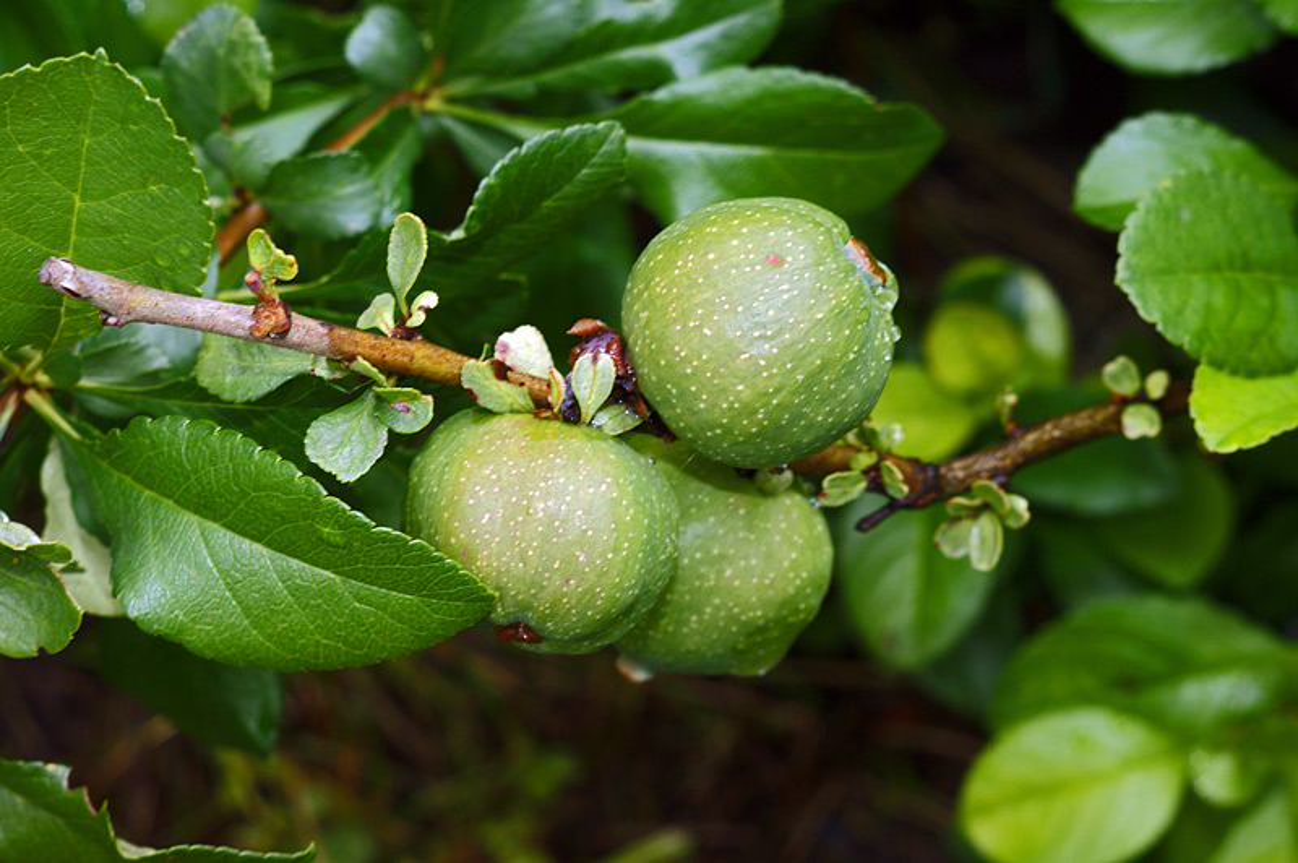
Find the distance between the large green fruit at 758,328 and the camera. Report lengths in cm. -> 22.2 centimeters.
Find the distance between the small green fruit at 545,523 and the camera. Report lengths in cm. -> 22.0 centimeters.
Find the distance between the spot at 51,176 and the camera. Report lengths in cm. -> 22.4 centimeters.
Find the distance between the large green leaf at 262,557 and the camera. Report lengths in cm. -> 22.9 centimeters.
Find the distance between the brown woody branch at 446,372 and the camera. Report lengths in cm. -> 23.3 centimeters.
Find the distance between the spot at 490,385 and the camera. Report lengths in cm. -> 22.9 centimeters.
